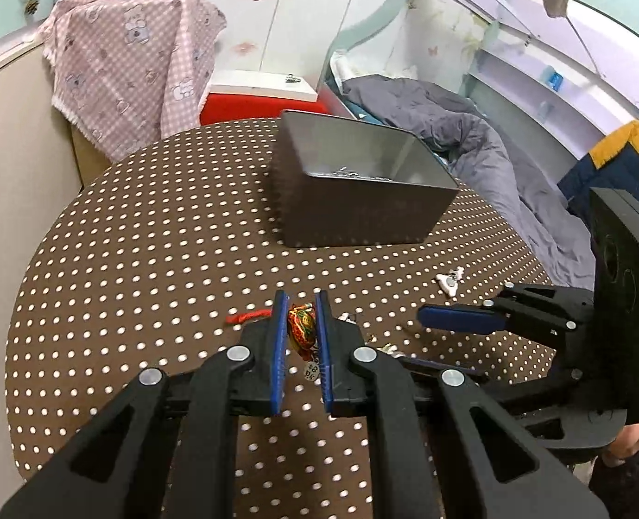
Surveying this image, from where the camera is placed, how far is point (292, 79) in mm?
1364

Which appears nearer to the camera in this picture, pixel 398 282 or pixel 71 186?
pixel 398 282

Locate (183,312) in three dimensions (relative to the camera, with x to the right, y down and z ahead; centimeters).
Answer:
(-8.1, 3.3, 15.7)

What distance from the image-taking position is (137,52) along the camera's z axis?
21.55 inches

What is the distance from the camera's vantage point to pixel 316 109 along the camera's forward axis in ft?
4.347

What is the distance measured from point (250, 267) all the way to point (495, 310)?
0.168 m

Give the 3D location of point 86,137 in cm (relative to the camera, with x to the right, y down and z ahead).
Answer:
(-80.2, -39.7, 67.3)

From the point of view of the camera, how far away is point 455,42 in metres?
1.416

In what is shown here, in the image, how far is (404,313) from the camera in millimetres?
207

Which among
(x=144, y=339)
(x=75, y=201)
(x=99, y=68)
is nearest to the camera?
(x=144, y=339)

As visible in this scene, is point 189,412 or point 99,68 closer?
point 189,412

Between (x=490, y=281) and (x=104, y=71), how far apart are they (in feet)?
3.478

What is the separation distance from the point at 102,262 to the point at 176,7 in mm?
820

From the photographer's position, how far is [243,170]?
0.826 ft

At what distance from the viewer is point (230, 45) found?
1169 mm

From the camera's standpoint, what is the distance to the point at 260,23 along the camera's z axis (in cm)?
111.4

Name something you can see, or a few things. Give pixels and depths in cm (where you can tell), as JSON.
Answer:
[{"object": "colourful braided bracelet", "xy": [300, 330]}, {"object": "grey quilt", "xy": [461, 127], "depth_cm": 99.5}, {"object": "grey metal box", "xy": [359, 183], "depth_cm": 17.9}, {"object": "round table", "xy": [137, 266], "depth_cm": 16.2}, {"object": "pink checked cloth", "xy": [132, 66], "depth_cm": 57.5}]

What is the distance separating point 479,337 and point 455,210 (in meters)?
0.172
